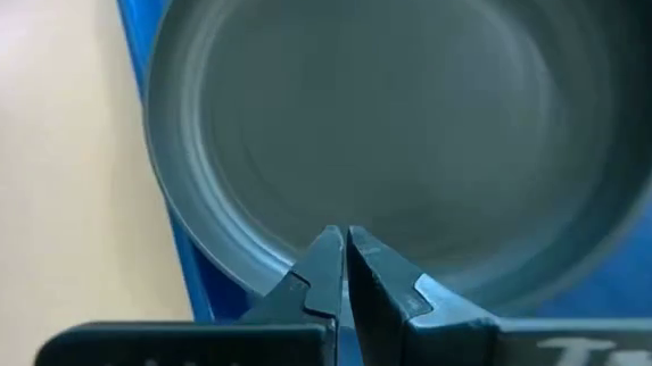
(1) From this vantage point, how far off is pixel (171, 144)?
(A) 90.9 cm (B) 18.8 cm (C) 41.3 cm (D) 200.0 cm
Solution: B
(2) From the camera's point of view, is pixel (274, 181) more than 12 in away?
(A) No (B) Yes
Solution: A
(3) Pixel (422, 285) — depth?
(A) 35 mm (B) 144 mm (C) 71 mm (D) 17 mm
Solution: C
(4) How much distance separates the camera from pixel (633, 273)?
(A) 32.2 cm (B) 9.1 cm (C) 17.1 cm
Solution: C
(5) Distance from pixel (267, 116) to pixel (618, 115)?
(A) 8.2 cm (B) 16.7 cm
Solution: B
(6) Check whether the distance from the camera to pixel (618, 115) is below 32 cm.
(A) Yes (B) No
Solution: A
